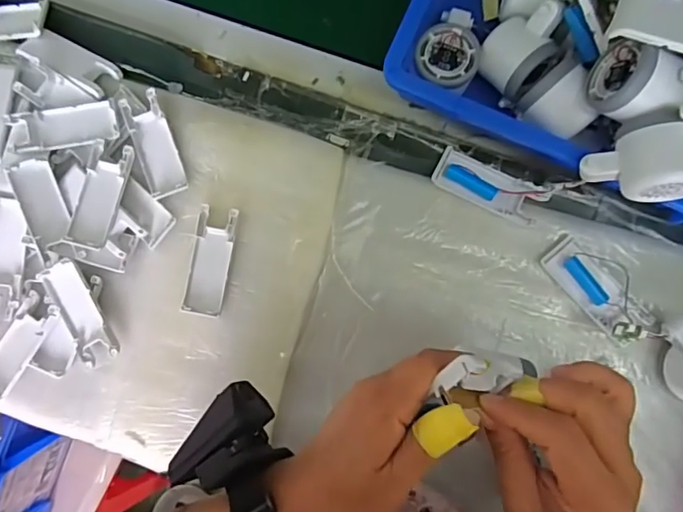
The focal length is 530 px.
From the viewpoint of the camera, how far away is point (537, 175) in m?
0.53

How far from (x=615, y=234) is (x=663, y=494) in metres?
0.23

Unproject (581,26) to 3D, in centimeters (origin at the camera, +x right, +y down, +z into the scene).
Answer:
(19.6, -18.9, 43.7)

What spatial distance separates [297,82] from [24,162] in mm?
274

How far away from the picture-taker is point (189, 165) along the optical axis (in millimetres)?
512

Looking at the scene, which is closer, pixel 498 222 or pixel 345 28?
pixel 498 222

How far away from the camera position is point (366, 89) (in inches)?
20.73

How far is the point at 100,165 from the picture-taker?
50.0 cm

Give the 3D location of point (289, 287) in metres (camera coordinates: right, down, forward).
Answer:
(-0.051, 0.030, 0.502)

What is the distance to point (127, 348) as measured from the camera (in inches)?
19.74

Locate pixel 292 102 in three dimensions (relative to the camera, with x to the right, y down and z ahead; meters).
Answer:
(-0.050, -0.154, 0.523)

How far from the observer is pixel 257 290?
0.50m

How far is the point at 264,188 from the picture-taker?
0.51m

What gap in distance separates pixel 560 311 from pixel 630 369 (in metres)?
0.08

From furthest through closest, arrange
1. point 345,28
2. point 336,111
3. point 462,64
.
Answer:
point 345,28, point 336,111, point 462,64

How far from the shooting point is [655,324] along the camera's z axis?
482mm

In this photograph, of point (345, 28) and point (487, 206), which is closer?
point (487, 206)

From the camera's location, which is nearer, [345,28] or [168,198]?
[168,198]

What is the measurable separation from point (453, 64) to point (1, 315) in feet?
1.60

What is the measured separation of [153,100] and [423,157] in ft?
0.89

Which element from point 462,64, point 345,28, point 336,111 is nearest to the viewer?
point 462,64

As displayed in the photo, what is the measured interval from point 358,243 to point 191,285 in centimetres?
16.7

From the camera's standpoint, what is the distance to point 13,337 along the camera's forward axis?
0.50 m
